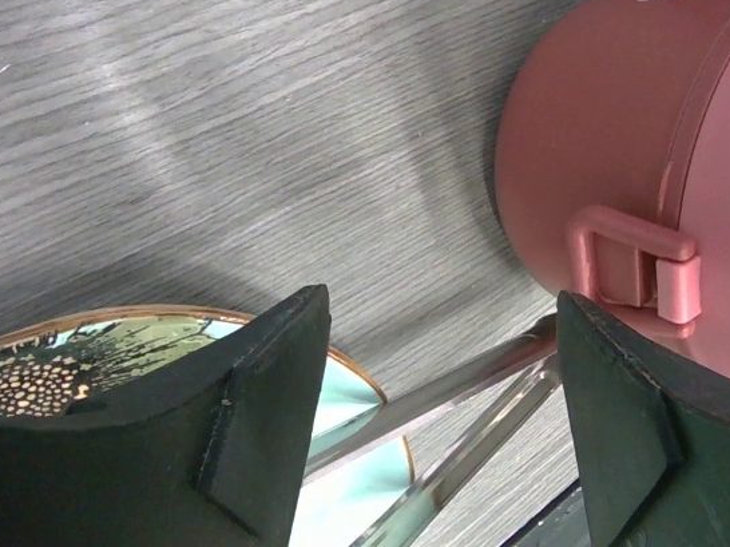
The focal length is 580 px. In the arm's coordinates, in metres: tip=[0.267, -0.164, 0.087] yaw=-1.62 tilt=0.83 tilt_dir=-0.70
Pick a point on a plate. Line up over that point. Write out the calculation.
Plate: at (74, 356)
Where the gripper would land: (328, 236)
Error right in the image: about -0.082 m
Error up in the image: about -0.019 m
Image right, in the arm's axes = (cos(yaw), sin(yaw)) = (cos(-1.62), sin(-1.62)) = (-0.049, -0.999)
Image up, in the arm's axes = (-sin(yaw), cos(yaw)) = (0.999, -0.049)
Move = error right * image right + error up * image up = -0.082 * (-0.049, -0.999) + (-0.019) * (0.999, -0.049) = (-0.015, 0.083) m
Target = tip + move = (0.267, -0.164) + (-0.015, 0.083) = (0.252, -0.081) m
Length of the move = sqrt((-0.015)^2 + 0.083^2) = 0.084 m
Lined up before moving (within 0.02 m)? 0.084 >= 0.02, so no
